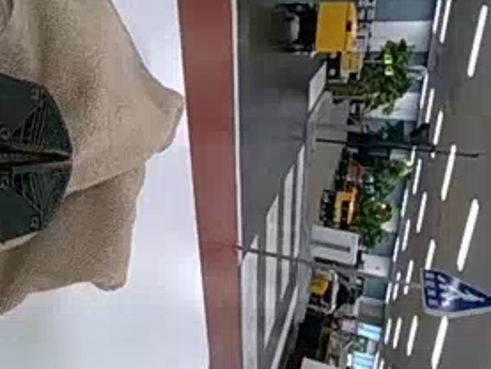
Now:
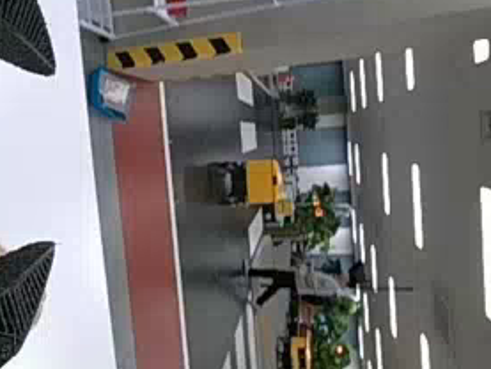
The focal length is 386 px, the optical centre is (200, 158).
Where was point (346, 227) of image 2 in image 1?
[414, 92]
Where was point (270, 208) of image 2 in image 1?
[335, 63]
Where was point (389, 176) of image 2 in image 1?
[483, 33]
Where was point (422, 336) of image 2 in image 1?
[475, 201]
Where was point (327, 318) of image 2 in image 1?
[375, 178]
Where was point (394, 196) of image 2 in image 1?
[484, 57]
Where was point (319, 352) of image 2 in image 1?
[362, 207]
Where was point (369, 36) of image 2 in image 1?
out of view
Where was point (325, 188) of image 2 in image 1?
[401, 45]
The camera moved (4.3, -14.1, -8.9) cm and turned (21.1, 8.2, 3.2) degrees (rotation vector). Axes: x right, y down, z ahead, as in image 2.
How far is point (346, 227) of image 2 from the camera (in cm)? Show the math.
Same point in image 1: (414, 92)
Lens distortion: small
Without the rotation = (414, 92) rotated by (-21.1, -8.2, -3.2) degrees = (347, 226)
Shift in x = 347 - 346 = 1 px, too small to triangulate
Estimated depth ~ 1288.3 cm
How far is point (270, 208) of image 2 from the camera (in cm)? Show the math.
Same point in image 1: (335, 63)
Lens distortion: small
Without the rotation = (335, 63) rotated by (-21.1, -8.2, -3.2) degrees = (271, 203)
Shift in y = 203 - 208 = -5 px, too small to triangulate
Estimated depth ~ 899.9 cm
